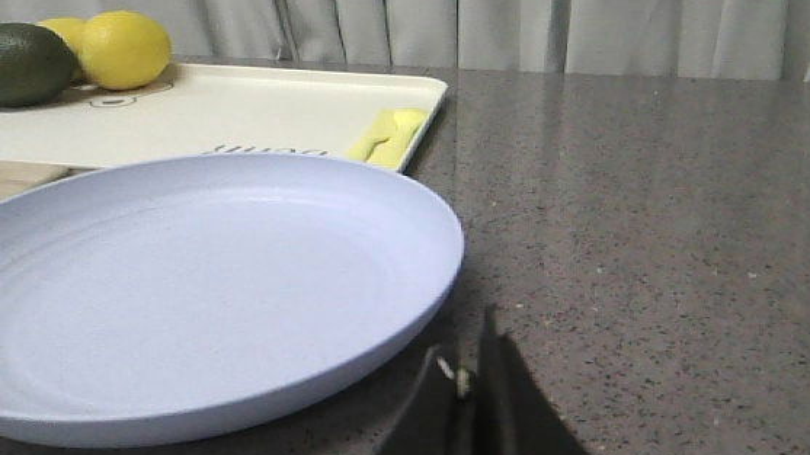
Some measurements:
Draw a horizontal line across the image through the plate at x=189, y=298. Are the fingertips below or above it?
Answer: Below.
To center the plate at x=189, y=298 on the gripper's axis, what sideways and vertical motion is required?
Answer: Left by 126 mm, down by 83 mm.
